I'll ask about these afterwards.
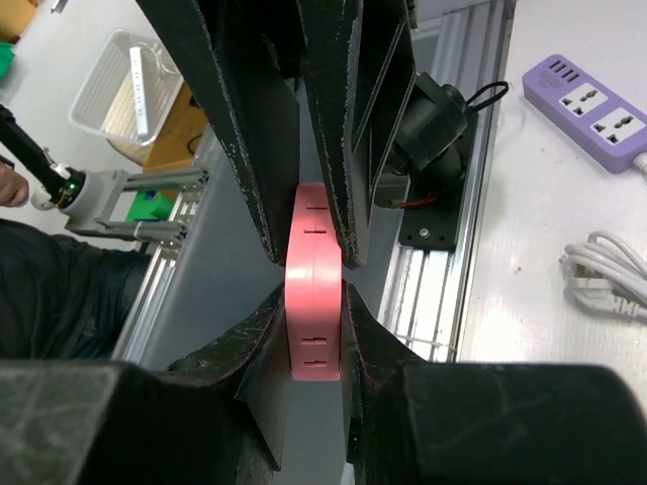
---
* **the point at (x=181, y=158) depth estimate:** 110.1 centimeters.
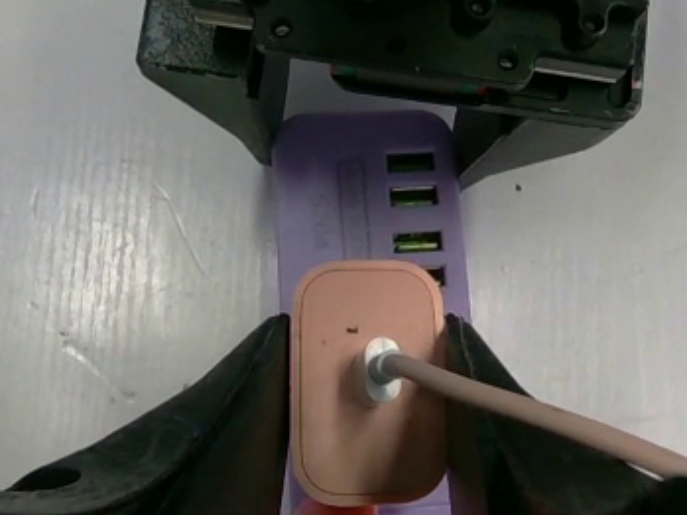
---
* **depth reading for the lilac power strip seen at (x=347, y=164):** 20.3 centimeters.
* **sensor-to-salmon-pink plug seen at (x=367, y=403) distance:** 13.5 centimeters.
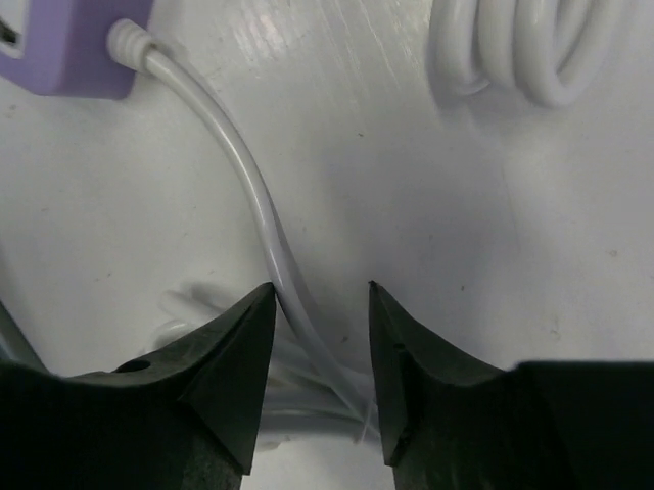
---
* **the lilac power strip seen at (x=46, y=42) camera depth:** 11.9 centimeters.
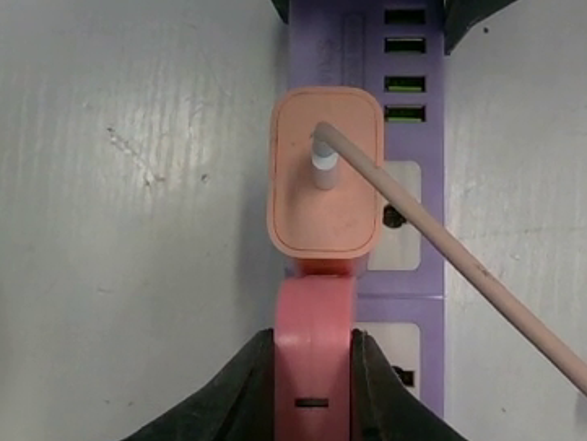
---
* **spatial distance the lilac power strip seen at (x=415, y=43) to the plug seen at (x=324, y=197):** 8.0 centimeters.
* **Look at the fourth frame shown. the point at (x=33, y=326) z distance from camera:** 22.5 centimeters.
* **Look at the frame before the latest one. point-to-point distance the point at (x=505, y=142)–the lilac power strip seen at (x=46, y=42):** 14.3 centimeters.
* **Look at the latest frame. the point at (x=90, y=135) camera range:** 23.4 centimeters.
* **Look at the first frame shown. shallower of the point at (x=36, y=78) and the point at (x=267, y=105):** The point at (x=267, y=105).
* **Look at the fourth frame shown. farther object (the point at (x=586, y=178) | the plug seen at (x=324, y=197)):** The point at (x=586, y=178).
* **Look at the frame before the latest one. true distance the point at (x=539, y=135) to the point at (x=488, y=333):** 7.2 centimeters.
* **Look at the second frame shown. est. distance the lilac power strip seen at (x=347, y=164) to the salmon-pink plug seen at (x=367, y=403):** 8.5 centimeters.
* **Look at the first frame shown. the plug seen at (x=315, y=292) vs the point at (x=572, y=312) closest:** The plug seen at (x=315, y=292).
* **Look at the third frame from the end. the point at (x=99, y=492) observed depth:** 7.1 centimeters.
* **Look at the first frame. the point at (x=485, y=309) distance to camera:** 41.5 centimeters.
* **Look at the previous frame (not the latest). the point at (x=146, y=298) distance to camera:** 18.0 centimeters.
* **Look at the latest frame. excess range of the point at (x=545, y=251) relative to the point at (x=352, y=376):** 9.7 centimeters.
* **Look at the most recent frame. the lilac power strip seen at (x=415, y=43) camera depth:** 20.4 centimeters.
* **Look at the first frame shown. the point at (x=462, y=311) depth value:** 42.6 centimeters.
